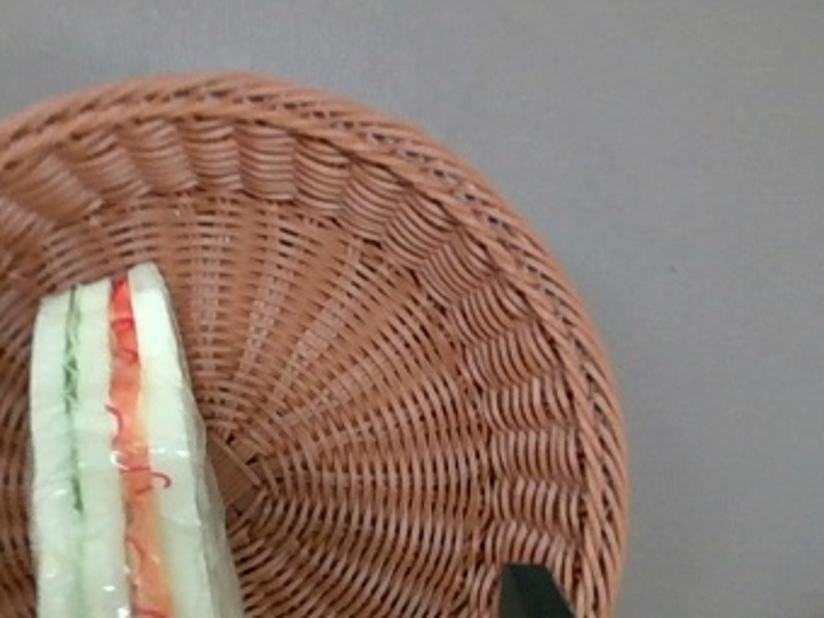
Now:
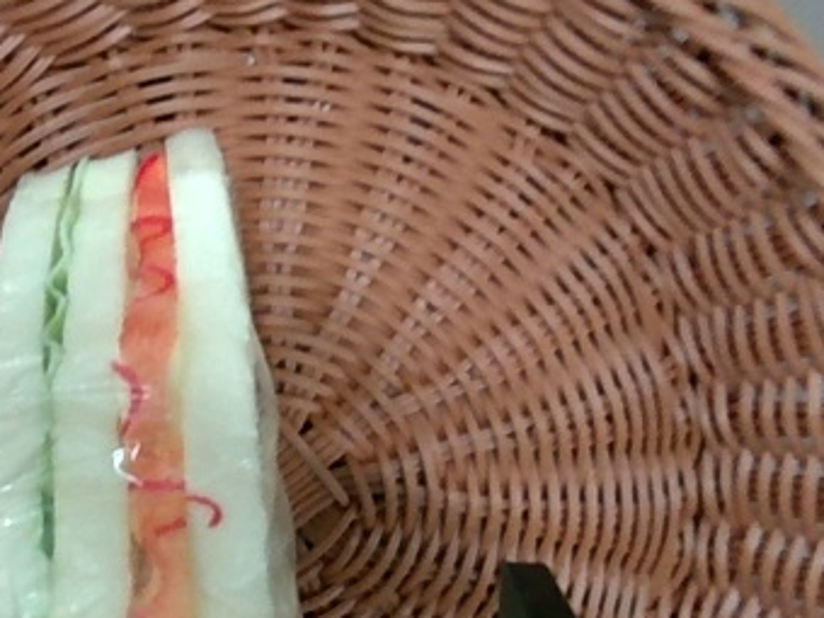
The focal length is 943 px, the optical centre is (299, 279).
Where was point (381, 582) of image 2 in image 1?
[287, 534]
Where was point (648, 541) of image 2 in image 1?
[458, 495]
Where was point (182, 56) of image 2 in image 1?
[135, 214]
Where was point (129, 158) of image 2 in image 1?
[106, 283]
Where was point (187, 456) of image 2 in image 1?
[149, 453]
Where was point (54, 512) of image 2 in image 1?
[80, 487]
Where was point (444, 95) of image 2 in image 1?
[301, 224]
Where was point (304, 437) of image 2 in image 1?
[229, 445]
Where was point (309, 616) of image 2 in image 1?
[244, 562]
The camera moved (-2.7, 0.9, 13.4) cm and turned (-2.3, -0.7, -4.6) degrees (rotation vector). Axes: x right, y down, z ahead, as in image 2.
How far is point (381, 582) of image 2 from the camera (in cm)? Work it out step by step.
In image 1: (287, 534)
Lens distortion: small
Corrected for the turn = (287, 534) rotated by (2.3, 0.7, 4.6) degrees = (280, 492)
Shift in x = 280 − 381 = -101 px
Pixels from centre = 280 − 299 = -19 px
Depth = (focal length × move right − pixels from centre × move ahead) / shift = (943 × (-2.7) − (-19) × 13.4) / (-101) = (-2546.1 − (-254.6)) / (-101) = -2291.5 / (-101) = 22.7 cm
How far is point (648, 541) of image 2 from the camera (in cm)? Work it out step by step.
In image 1: (458, 495)
Lens distortion: small
Corrected for the turn = (458, 495) rotated by (2.3, 0.7, 4.6) degrees = (452, 468)
Shift in x = 452 − 648 = -196 px
Pixels from centre = 452 − 299 = 153 px
Depth = (focal length × move right − pixels from centre × move ahead) / shift = (943 × (-2.7) − 153 × 13.4) / (-196) = (-2546.1 − 2050.2) / (-196) = -4596.3 / (-196) = 23.5 cm
